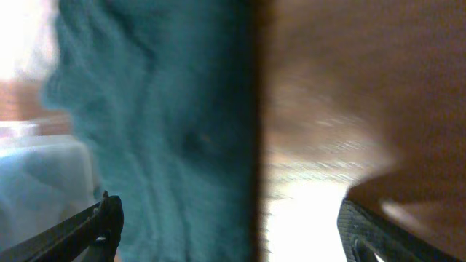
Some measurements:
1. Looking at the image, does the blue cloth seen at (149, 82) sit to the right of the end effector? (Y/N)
N
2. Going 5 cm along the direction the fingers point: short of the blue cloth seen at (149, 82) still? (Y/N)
Y
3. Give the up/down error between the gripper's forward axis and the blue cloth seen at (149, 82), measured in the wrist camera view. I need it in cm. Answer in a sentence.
In the end effector frame, the vertical misalignment between the approach axis and the blue cloth seen at (149, 82) is 4 cm up.
